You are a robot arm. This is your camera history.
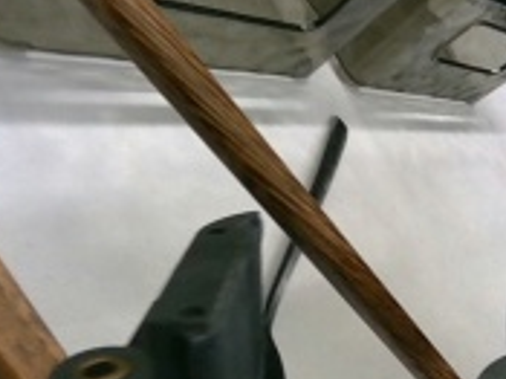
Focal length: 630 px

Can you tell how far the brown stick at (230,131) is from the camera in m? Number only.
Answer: 0.080
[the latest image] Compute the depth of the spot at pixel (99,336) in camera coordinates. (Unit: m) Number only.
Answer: 0.167
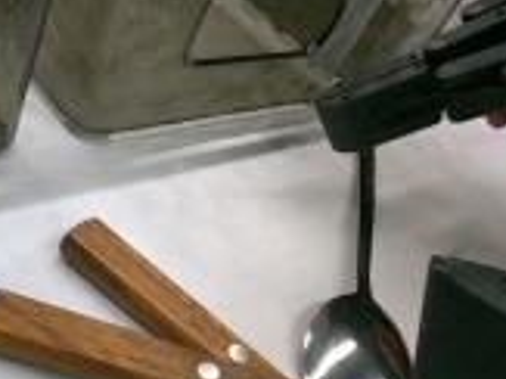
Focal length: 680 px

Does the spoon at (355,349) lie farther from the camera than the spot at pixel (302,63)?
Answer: no
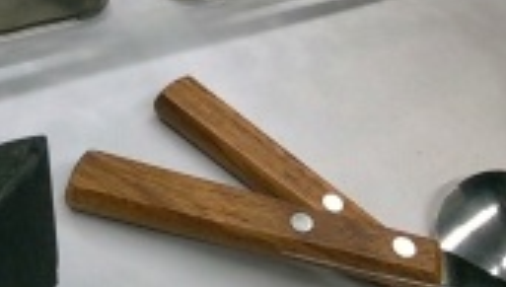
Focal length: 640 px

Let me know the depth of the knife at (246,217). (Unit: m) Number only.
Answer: 0.163
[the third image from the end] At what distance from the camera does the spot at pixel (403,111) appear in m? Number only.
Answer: 0.340
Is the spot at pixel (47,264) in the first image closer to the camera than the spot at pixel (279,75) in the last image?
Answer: yes
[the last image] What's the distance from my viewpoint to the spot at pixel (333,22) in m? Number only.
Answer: 0.262
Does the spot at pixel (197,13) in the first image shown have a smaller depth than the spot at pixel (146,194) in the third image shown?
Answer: no
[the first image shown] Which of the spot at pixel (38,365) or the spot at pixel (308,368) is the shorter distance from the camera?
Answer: spot at pixel (38,365)
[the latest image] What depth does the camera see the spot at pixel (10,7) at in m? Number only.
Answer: 0.194
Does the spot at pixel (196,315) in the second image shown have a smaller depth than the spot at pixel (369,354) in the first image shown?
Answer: yes
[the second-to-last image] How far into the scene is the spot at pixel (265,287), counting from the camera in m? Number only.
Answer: 0.230
